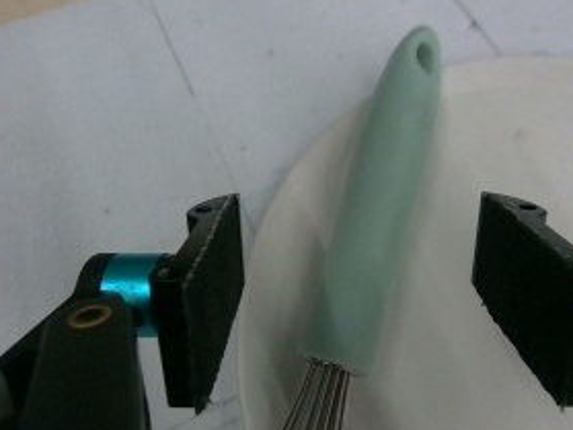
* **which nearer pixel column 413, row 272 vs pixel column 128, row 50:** pixel column 413, row 272
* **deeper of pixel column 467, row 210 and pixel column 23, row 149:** pixel column 23, row 149
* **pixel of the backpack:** not visible
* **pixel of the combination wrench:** not visible
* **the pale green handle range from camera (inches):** 5
